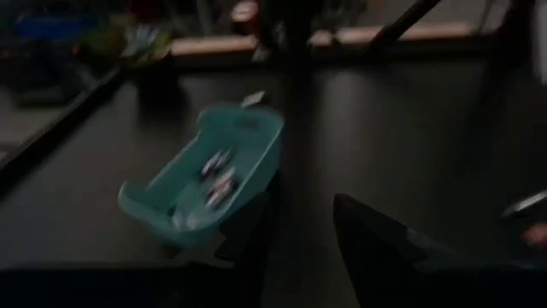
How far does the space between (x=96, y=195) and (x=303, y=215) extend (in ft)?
0.784

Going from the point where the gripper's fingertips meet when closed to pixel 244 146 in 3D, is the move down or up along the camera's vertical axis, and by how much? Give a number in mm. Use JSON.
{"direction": "up", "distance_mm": 31}

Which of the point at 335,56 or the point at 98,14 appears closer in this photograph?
the point at 335,56

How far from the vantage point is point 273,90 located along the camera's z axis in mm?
454

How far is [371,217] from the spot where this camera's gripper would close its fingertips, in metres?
0.034

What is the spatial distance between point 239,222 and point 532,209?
29.0cm

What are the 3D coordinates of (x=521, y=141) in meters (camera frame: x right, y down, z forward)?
(0.276, -0.017, 0.307)

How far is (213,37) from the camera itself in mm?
2589

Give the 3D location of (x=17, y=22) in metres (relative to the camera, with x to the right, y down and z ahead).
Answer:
(-2.224, -1.153, 2.373)

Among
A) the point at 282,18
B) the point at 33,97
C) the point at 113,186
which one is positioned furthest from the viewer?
the point at 33,97

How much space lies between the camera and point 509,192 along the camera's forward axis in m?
0.257

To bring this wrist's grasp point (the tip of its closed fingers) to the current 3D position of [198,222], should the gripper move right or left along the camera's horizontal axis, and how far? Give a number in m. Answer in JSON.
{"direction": "left", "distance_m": 0.084}

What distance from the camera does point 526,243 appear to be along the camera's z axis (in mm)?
220

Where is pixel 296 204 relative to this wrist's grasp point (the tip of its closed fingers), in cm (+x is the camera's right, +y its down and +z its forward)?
(1.0, 2.8, 16.7)

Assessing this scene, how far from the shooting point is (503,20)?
0.455 meters

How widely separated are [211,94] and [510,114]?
16.75 inches

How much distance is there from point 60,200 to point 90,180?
37 mm

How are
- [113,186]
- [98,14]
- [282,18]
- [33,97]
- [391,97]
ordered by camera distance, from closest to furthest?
1. [113,186]
2. [391,97]
3. [282,18]
4. [33,97]
5. [98,14]

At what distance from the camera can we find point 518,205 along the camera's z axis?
9.46 inches

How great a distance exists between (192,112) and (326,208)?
10.58 inches

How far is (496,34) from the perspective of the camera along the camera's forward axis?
1.562 ft

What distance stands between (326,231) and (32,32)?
3.030m

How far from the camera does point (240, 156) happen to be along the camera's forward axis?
13.06 inches

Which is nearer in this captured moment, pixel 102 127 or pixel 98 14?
pixel 102 127

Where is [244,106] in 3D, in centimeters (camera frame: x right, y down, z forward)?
(-4.8, -7.7, 42.6)

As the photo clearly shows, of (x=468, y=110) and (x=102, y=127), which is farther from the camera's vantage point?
(x=102, y=127)

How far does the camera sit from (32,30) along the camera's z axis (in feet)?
7.354
